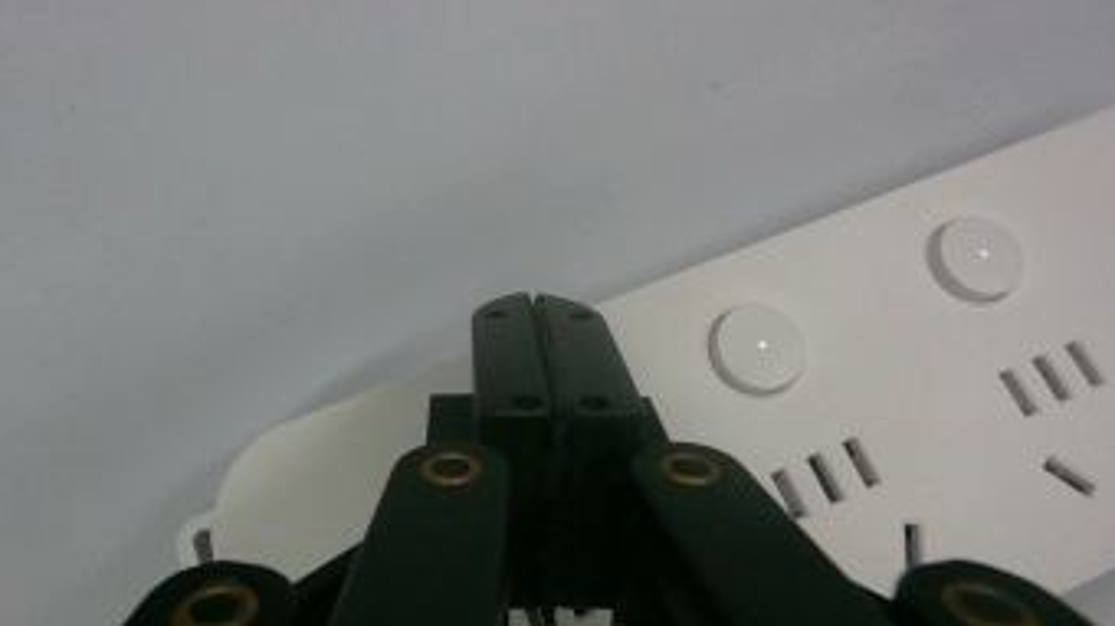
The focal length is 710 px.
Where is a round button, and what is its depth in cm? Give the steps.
Position in the image: (759, 349)
Opposite edges: (723, 316), (792, 385)
Span in the image = √((792 - 723)² + (385 - 316)²) = 98 px
Physical span ≈ 1.6 cm
Depth = focal length · physical span / span in the image = 710 · 1.6 / 98 = 11.6 cm
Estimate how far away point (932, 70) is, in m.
0.17
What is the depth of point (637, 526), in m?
0.07
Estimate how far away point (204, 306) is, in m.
0.15
